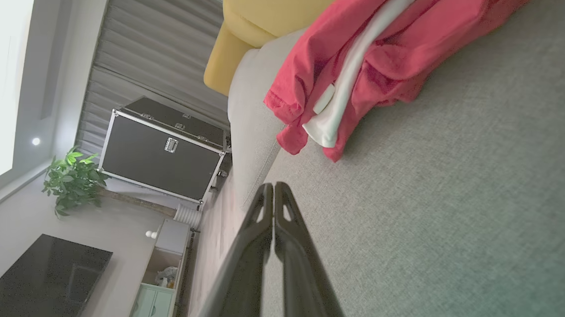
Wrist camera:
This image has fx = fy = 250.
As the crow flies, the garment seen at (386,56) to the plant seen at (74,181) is 358 centimeters.
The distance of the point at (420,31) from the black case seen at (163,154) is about 277 centimeters.
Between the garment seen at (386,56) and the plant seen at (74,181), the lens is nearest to the garment.
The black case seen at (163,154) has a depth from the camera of 257 centimeters.
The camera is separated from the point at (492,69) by 14 centimeters.
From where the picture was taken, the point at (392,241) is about 16 centimeters away.
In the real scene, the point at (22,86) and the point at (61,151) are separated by 119 centimeters, point to point.
